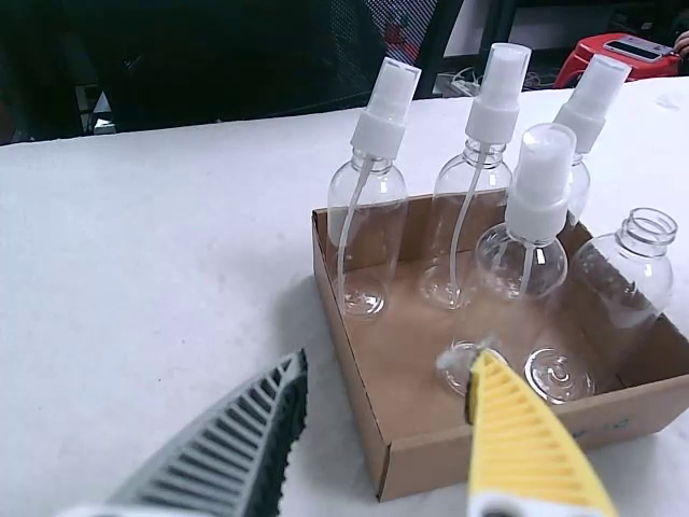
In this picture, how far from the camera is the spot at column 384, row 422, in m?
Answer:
I'd say 0.262 m.
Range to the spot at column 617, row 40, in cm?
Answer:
It's about 169.2 cm away.
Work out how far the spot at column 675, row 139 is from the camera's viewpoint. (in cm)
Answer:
Looks like 49.5 cm.
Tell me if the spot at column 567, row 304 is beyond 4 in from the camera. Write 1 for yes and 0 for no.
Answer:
1
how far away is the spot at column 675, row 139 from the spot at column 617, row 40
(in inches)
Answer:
About 58.6 in.
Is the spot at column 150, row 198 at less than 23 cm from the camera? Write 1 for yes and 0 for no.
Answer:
0
